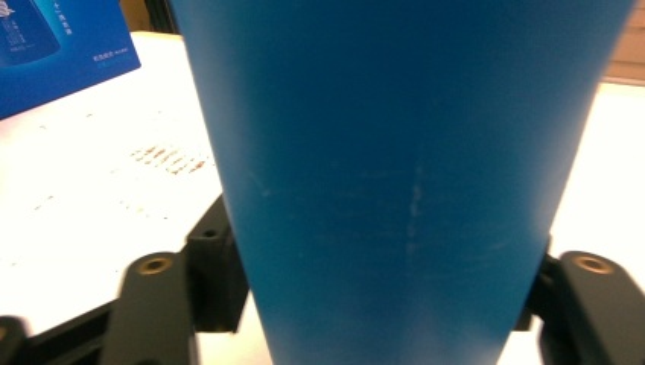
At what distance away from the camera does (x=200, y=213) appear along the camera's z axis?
0.701 feet

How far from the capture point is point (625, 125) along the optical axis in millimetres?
270

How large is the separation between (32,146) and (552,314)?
39.0cm

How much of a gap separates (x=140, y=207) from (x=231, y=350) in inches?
5.02

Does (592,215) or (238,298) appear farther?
(592,215)

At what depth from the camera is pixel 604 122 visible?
0.275 metres

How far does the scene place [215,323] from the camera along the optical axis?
0.256 feet

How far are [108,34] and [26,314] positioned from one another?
1.241 feet

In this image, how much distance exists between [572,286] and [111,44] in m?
0.517

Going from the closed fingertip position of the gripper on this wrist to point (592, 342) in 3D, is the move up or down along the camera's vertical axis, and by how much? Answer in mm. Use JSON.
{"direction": "down", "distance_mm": 19}

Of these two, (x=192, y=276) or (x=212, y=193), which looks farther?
(x=212, y=193)

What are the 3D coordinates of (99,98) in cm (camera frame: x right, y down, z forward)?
(-26.0, -9.8, 38.4)

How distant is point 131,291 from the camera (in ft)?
0.204

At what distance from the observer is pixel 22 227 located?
0.698 ft

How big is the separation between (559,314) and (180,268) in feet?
0.257

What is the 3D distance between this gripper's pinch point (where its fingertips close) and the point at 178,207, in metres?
0.150

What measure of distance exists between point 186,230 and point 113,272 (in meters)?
0.043

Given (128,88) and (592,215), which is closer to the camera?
(592,215)

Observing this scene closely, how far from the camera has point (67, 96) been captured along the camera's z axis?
15.45 inches

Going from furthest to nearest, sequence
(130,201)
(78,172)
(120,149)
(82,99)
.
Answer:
(82,99) > (120,149) > (78,172) > (130,201)

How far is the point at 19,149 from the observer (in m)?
0.295

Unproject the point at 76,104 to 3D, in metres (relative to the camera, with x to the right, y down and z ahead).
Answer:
(-0.277, -0.088, 0.371)

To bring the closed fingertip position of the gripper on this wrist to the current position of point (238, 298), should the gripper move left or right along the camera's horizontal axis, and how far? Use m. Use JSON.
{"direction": "left", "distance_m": 0.029}

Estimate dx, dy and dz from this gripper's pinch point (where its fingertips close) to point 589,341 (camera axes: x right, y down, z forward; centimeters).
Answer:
(3.5, 2.0, -5.8)

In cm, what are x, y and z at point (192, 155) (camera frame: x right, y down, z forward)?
(-10.6, -2.1, 27.0)

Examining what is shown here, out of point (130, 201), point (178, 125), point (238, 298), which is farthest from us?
point (178, 125)

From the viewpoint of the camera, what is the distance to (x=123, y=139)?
11.80 inches
